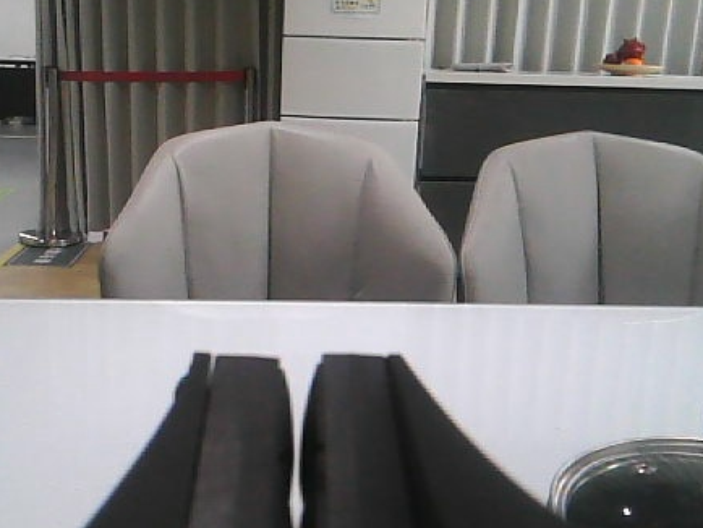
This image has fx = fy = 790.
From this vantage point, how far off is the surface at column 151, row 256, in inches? It's about 41.7 inches away.
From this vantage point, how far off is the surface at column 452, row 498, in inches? It's about 3.3 inches away.
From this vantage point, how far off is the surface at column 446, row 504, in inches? It's about 3.2 inches away.
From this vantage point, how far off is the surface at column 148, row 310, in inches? It's about 32.6 inches away.
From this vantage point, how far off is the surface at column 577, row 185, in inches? It's about 49.0 inches away.
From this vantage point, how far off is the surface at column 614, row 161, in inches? It's about 49.6 inches away.
